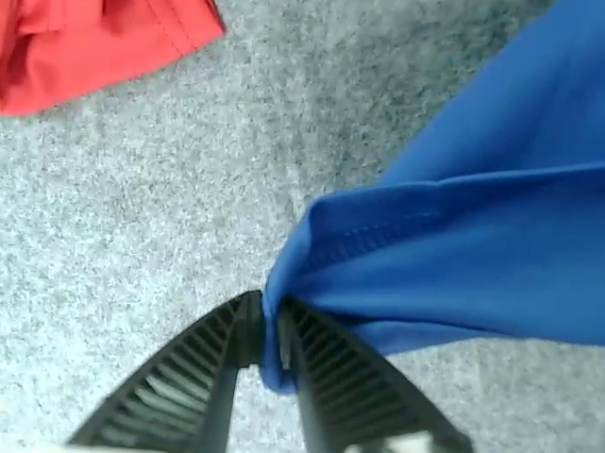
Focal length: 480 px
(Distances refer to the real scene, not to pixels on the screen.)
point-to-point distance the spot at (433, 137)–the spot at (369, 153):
1.1 inches.
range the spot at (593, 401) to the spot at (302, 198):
5.0 inches.
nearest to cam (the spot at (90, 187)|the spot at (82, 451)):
The spot at (82, 451).
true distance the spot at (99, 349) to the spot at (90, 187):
2.7 inches.
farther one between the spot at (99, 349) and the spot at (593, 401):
The spot at (99, 349).
